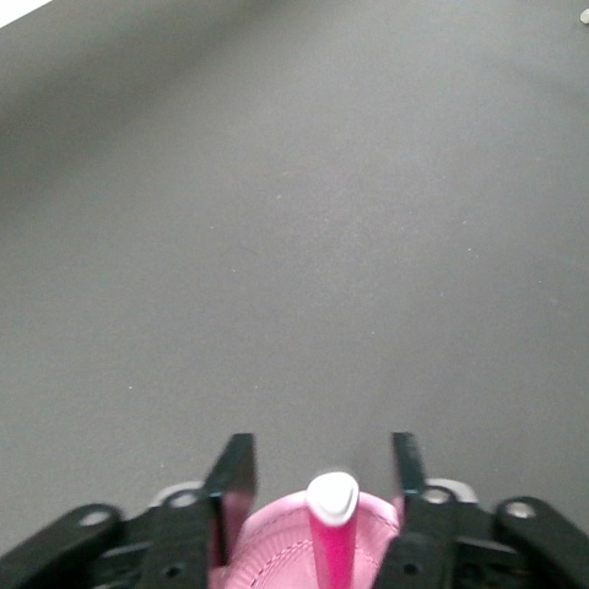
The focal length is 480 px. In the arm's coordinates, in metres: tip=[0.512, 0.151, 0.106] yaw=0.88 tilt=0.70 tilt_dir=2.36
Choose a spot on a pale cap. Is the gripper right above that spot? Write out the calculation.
Pale cap: at (333, 495)
Spot straight below the gripper: (323, 481)
Error right in the picture ~ 0.003 m
Error up in the picture ~ -0.005 m
Picture right, in the arm's axes = (cos(yaw), sin(yaw)) = (cos(0.88), sin(0.88)) = (0.637, 0.771)
Picture up, in the arm's axes = (-sin(yaw), cos(yaw)) = (-0.771, 0.637)
Move = error right * picture right + error up * picture up = 0.003 * (0.637, 0.771) + (-0.005) * (-0.771, 0.637) = (0.006, -0.001) m
New position = tip + move = (0.512, 0.151) + (0.006, -0.001) = (0.518, 0.150) m
Length of the move = sqrt(0.006**2 + (-0.001)**2) = 0.006 m
Lined up (within 0.02 m)? 0.006 < 0.02, so yes
